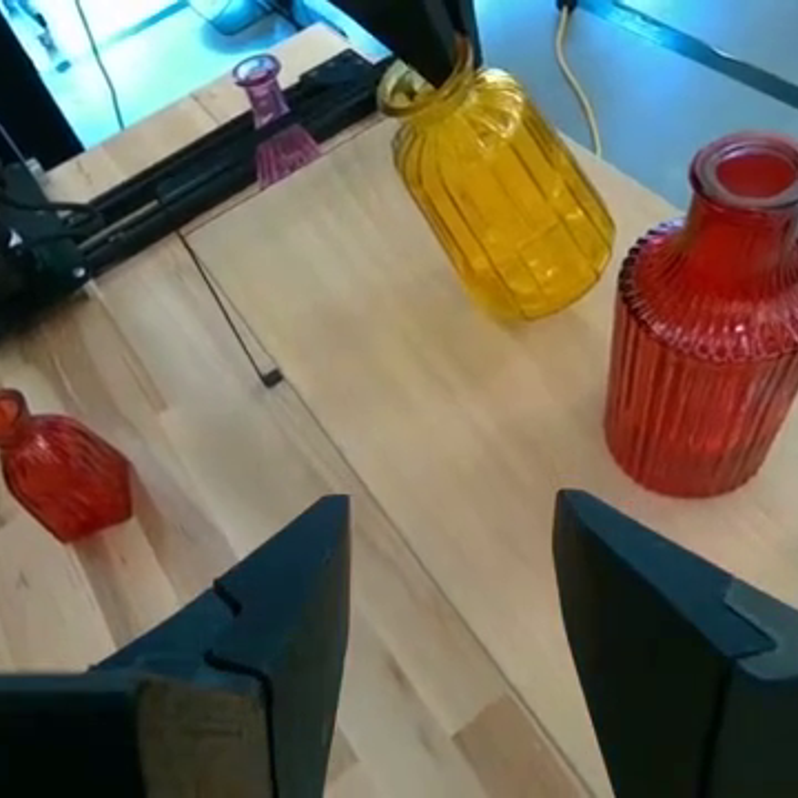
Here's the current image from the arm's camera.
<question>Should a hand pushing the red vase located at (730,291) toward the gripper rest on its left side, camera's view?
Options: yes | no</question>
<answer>no</answer>
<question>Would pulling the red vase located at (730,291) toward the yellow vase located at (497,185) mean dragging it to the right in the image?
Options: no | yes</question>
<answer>no</answer>
